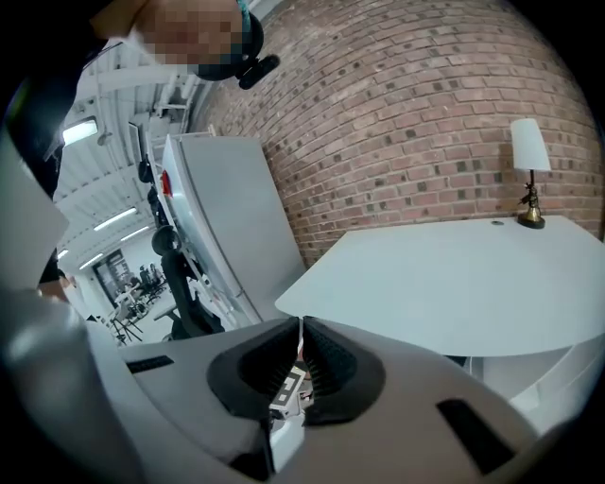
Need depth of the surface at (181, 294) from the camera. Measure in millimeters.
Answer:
I'd estimate 637 mm.
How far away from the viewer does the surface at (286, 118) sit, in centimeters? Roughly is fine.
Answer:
That's 68 cm.
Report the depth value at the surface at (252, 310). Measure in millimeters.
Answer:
That's 709 mm.
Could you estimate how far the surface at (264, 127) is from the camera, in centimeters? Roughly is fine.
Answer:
78 cm or so.
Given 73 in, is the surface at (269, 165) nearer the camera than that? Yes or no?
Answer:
Yes
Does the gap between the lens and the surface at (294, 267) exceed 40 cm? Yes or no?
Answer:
Yes
